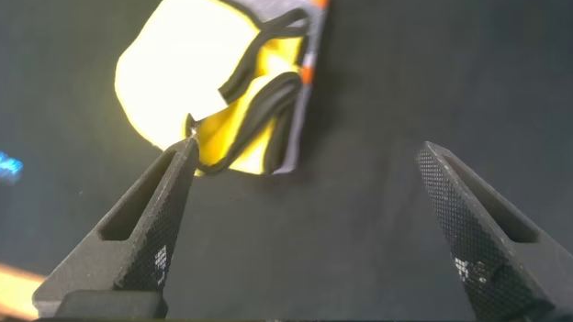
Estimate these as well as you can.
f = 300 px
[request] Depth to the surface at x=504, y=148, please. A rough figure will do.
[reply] 32 cm
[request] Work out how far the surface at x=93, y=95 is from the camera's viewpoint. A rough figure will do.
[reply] 39 cm
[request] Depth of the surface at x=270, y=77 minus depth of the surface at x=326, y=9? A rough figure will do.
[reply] -7 cm
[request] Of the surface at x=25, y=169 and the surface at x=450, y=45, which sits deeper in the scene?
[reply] the surface at x=25, y=169
